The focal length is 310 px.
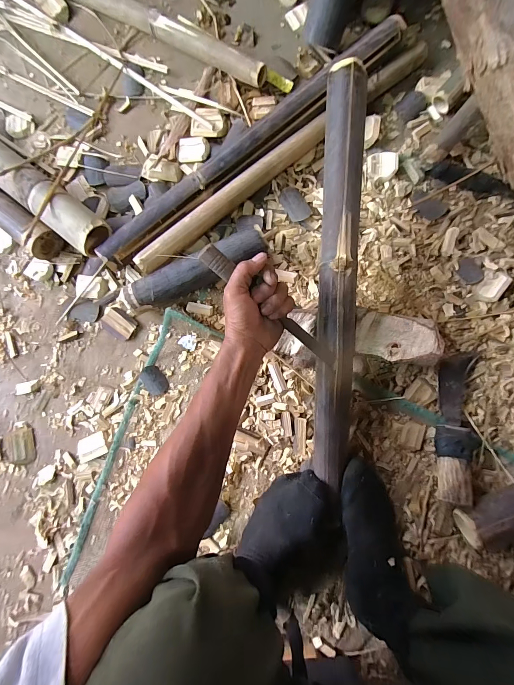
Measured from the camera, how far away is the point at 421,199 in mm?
552

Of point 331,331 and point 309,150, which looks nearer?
point 331,331

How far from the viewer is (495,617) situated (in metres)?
0.253

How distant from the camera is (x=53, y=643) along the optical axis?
17.2 cm

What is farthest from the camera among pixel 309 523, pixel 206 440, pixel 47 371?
pixel 47 371

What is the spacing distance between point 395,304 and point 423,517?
349mm

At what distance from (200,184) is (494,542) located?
75.1 cm

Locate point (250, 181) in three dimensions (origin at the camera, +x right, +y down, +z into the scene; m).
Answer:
(-0.011, -0.282, 0.546)

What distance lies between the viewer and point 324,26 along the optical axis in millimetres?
534

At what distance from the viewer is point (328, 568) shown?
0.498 m

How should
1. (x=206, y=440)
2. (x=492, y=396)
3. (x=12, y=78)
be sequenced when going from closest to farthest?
(x=206, y=440) < (x=492, y=396) < (x=12, y=78)

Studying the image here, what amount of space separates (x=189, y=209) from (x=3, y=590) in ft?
2.425

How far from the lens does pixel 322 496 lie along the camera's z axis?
0.451 metres

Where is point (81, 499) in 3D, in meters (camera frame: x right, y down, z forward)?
(-0.309, 0.276, 0.549)

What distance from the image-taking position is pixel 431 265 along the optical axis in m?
0.540

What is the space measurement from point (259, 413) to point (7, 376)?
0.485 meters

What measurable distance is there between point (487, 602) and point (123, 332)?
59.5 centimetres

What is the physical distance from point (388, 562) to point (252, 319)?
0.381 metres

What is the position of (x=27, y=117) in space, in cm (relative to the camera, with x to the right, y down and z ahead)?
(-47.3, -46.4, 64.2)

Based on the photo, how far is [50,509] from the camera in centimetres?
54.9

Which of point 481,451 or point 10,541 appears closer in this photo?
point 481,451

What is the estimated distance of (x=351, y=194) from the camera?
429mm
